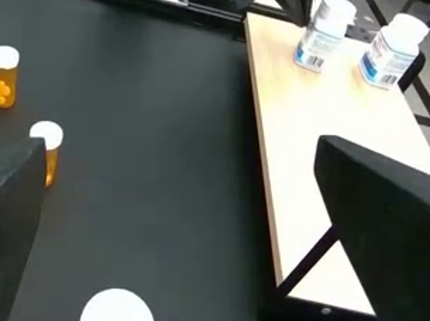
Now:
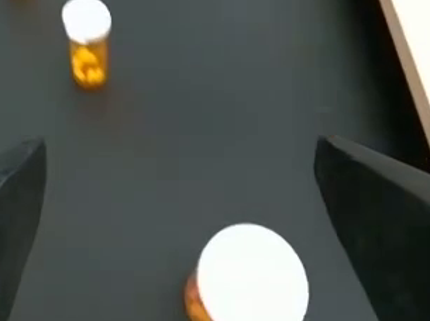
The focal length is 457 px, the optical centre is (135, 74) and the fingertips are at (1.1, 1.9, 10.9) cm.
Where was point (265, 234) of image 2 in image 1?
[131, 298]
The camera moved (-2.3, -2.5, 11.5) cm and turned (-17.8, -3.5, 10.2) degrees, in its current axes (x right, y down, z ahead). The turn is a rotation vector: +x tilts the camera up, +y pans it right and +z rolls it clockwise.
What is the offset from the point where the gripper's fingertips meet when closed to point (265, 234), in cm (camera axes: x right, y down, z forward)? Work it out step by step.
Same point in image 1: (131, 298)
Lens distortion: small
Corrected for the turn = (131, 298) rotated by (17.8, 3.5, -10.2) degrees = (182, 137)
Parallax in y = 137 − 234 = -97 px
Pixels from centre = 137 − 74 = 63 px
Depth = (focal length × move down − pixels from centre × move ahead) / parallax = (457 × (-2.5) − 63 × 11.5) / (-97) = (-1142.5 − 724.5) / (-97) = -1867 / (-97) = 19.2 cm
Right of the camera = (x − centre x) × depth / focal length = (265 − 135) × 19.2 / 457 = 5.5 cm
Down from the camera = (y − centre y) × depth / focal length = (234 − 74) × 19.2 / 457 = 6.7 cm
From the fingertips = (right, down, depth) − fingertips = (5.5, 6.7, 19.2) − (1.1, 1.9, 10.9) = (4.4, 4.8, 8.3) cm
Between the fingers? no
